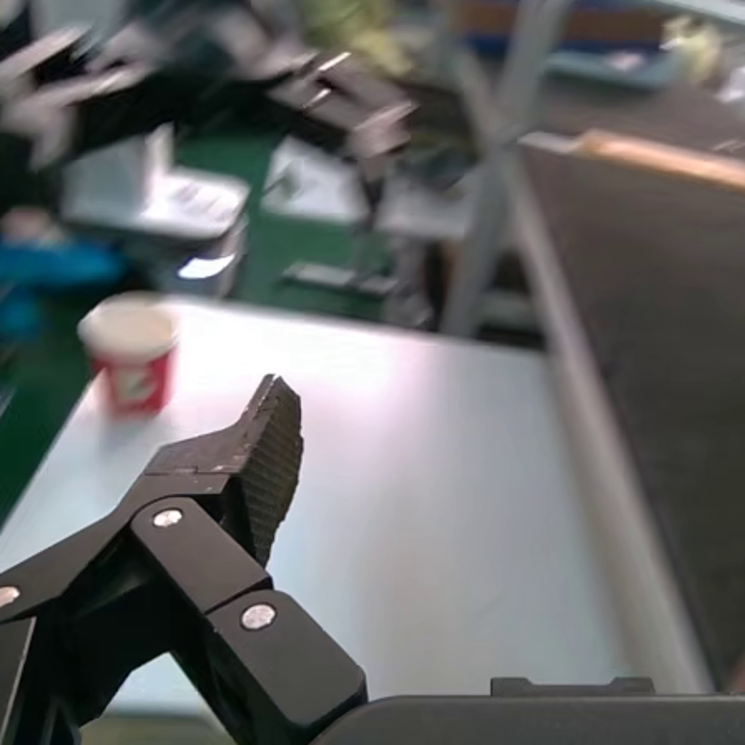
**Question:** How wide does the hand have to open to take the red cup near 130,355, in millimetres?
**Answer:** 94 millimetres

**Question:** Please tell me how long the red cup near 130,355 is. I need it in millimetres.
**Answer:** 140 millimetres

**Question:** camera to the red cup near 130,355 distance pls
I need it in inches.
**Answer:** 30 inches

